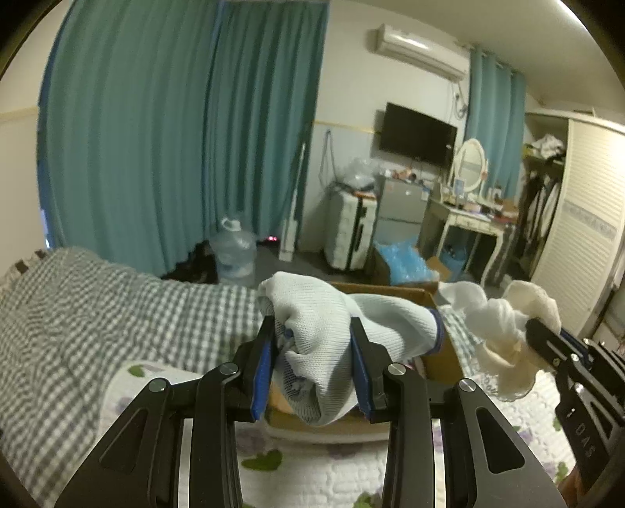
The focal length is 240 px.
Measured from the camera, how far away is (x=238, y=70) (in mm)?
1471

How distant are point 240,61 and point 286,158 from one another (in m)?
0.998

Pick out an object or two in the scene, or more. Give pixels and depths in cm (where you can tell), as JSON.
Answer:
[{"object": "cardboard box", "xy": [441, 351]}, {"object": "bed", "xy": [78, 312]}, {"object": "pale blue knitted glove", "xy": [312, 343], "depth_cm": 9.7}]

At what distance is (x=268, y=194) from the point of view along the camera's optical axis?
6.634 ft

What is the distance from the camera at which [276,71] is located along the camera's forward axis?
4.899 feet

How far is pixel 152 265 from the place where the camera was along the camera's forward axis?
49.82 inches

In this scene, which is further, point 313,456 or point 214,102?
point 214,102

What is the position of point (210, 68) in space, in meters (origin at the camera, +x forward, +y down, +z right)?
(1.385, -1.616, -0.822)

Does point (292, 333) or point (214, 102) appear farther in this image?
point (214, 102)

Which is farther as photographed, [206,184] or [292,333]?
[206,184]

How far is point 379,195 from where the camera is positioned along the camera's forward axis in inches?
64.57

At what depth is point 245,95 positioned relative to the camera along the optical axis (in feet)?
5.258

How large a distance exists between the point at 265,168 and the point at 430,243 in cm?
155.9

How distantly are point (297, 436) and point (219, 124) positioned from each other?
2.113 meters

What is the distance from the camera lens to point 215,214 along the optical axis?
80.02 inches

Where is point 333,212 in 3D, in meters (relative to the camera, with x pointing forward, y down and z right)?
(1.812, -0.383, 0.184)

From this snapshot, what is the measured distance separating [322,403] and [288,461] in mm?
210

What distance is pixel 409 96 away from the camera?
61.72 inches
